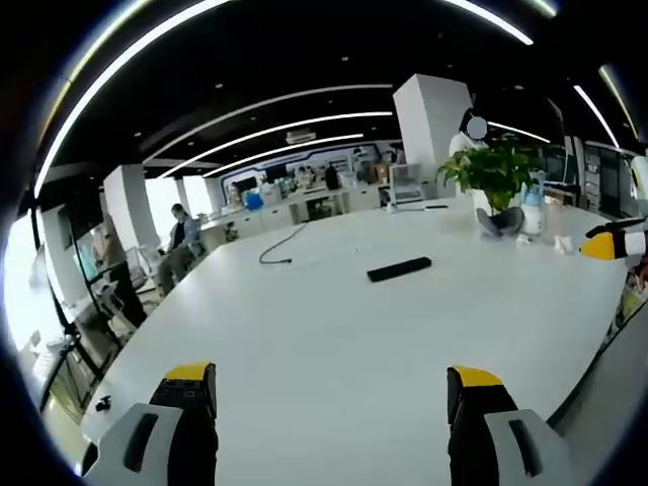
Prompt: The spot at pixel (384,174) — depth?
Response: 3027 mm

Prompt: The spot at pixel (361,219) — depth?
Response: 989 mm

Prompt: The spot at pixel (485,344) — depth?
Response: 221 mm

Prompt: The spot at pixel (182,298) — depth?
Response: 555 mm

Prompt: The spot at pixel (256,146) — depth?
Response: 4666 mm

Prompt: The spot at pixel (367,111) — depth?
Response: 4029 mm

